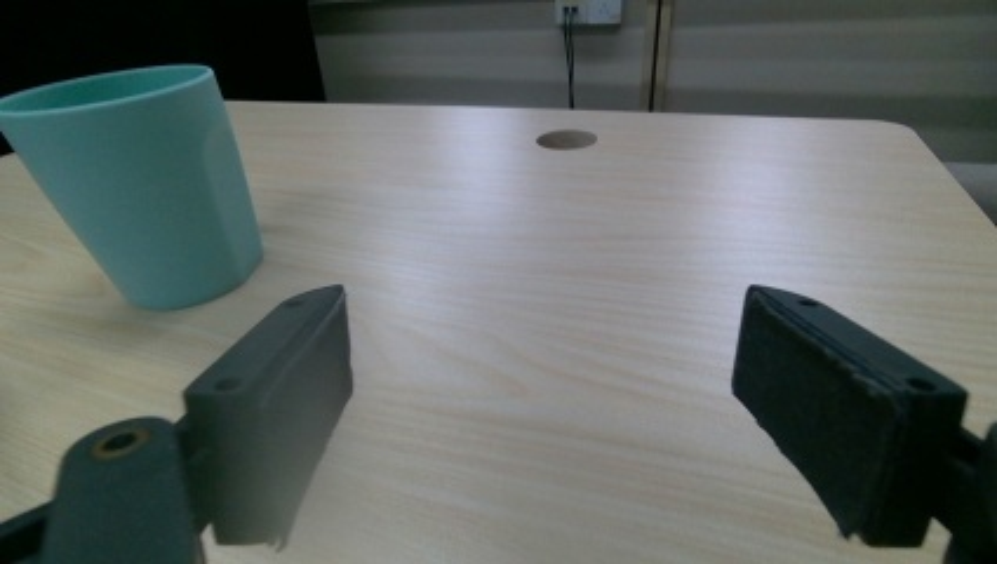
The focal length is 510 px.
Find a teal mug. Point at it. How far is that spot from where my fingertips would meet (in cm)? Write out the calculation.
Where the fingertips would meet: at (538, 311), depth ≈ 11.2 cm
Teal mug: at (118, 135), depth ≈ 20.0 cm
Forward = object depth − fingertip depth = 20.0 − 11.2 = 8.8 cm
Right of the fingertips ≈ -15.8 cm
Down from the fingertips ≈ -6.4 cm
Straight-line distance = √(forward² + right² + down²) = √(8.8² + (-15.8)² + (-6.4)²) = 19.2 cm
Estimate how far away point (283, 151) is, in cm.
45.0
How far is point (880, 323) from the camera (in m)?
0.203
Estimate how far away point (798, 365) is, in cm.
8.0
